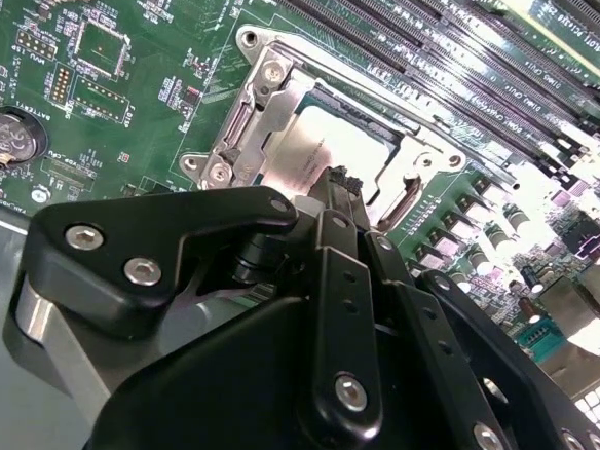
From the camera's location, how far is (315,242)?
10.9 cm

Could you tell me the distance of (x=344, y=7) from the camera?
0.438 ft

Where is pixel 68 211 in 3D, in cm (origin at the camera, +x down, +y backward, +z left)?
(-0.3, -7.7, 4.4)

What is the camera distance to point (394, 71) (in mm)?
145

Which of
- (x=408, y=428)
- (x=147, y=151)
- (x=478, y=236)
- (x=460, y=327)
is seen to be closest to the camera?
(x=408, y=428)

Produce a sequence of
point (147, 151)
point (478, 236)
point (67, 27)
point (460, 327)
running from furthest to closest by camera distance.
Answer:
point (478, 236) → point (147, 151) → point (67, 27) → point (460, 327)

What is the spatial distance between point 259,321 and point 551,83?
0.14m

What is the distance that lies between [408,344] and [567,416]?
38mm

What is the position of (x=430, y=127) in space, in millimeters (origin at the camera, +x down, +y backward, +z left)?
(-38, -157, -51)

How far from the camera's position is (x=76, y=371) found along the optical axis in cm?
7.0

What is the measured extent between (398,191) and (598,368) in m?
0.13

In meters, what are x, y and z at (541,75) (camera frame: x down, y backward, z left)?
(-0.055, -0.146, -0.089)

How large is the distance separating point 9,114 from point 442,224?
18.2 centimetres

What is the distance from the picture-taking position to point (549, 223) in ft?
0.60

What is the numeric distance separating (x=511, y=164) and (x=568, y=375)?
117 mm

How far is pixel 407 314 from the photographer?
3.70 inches

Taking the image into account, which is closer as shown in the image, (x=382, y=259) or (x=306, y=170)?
(x=382, y=259)

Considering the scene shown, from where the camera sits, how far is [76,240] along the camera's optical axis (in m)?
0.07

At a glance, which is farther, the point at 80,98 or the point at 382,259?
the point at 80,98

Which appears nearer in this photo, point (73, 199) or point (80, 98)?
point (80, 98)

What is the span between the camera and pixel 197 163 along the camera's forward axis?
0.17 meters

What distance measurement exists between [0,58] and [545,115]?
20.5cm

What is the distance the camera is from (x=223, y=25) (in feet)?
0.46
